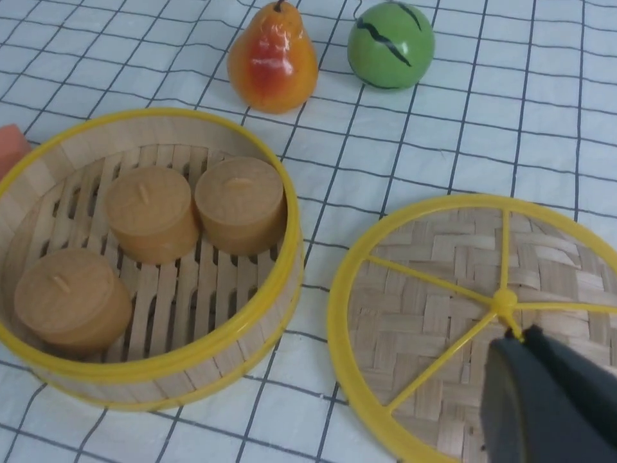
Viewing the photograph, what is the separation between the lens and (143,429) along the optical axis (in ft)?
1.260

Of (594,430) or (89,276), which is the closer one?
(594,430)

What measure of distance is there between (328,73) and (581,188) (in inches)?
10.02

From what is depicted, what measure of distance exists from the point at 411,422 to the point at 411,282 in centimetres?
9.5

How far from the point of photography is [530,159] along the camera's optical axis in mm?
503

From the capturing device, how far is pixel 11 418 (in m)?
0.389

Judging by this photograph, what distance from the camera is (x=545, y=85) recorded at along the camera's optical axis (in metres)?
0.553

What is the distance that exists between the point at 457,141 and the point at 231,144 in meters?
0.201

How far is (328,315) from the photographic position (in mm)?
406

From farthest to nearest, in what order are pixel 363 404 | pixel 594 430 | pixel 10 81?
1. pixel 10 81
2. pixel 363 404
3. pixel 594 430

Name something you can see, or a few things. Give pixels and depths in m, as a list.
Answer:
- round yellow-rimmed bamboo steamer basket (128, 372): 0.340 m
- flat woven-bamboo lid (436, 257): 0.418 m

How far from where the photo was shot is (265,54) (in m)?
0.496

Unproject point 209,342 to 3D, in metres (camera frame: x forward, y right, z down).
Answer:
(0.348, -0.060, 0.067)

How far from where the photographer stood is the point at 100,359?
381 mm

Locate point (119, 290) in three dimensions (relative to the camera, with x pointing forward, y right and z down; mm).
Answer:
(382, -126, 39)

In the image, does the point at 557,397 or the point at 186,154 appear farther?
the point at 186,154

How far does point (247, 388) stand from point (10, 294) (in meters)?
0.178

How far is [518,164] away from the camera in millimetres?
500
